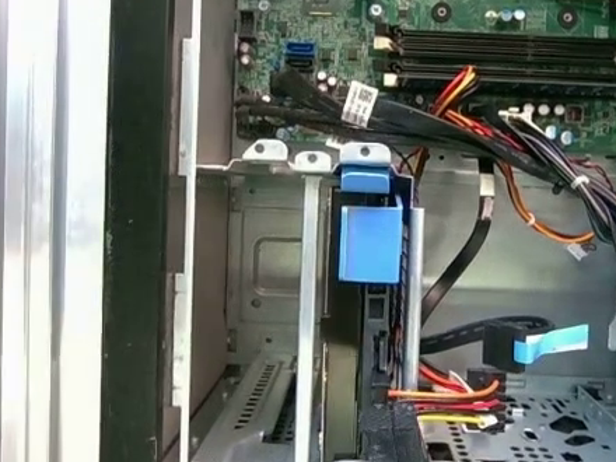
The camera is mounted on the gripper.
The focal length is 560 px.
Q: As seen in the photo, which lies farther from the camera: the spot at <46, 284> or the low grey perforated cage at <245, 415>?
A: The spot at <46, 284>.
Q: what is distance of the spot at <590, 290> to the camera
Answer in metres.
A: Roughly 0.34 m.
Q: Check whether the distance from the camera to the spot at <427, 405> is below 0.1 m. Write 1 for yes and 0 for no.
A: 0
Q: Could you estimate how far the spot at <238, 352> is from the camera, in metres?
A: Roughly 0.36 m.
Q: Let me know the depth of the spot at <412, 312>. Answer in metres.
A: Roughly 0.20 m.
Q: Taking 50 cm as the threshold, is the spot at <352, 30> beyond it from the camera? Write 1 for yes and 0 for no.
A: 0
